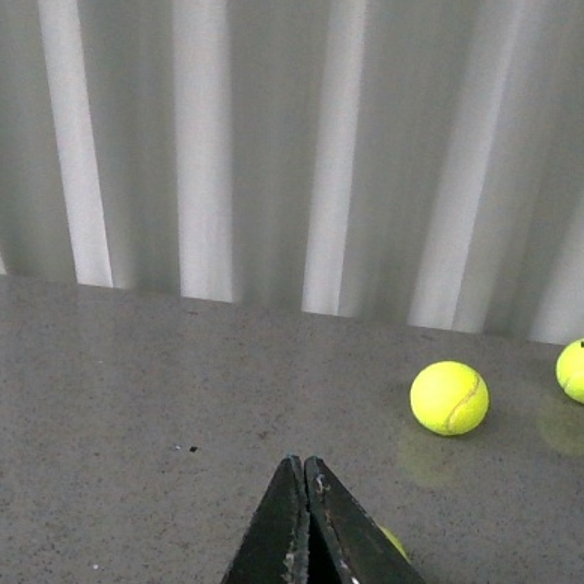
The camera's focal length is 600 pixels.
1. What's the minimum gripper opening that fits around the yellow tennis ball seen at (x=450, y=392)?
6.6 centimeters
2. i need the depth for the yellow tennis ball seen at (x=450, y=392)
52.0 centimeters
